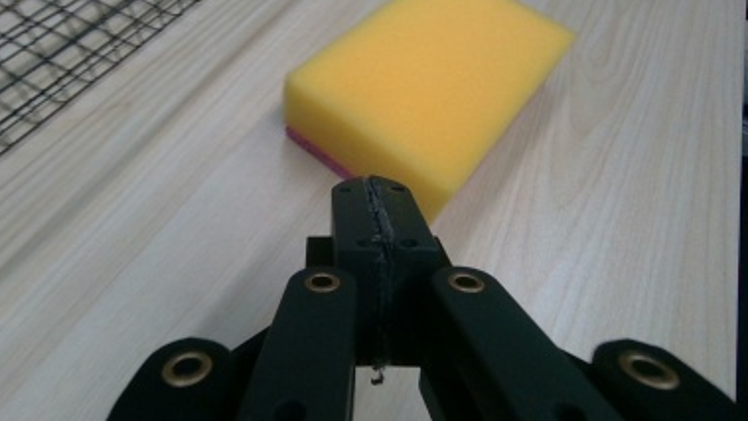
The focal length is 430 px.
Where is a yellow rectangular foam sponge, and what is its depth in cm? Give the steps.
Pixel: (407, 99)
Opposite edges: (355, 25), (498, 137)
Apparent span = sqrt((498 - 355)^2 + (137 - 25)^2) = 182 px
True span: about 6.8 cm
Distance from the camera = focal length * true span / apparent span = 430 * 6.8 / 182 = 16.1 cm
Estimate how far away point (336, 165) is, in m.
0.163
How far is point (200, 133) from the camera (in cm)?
16.9
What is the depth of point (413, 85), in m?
0.152
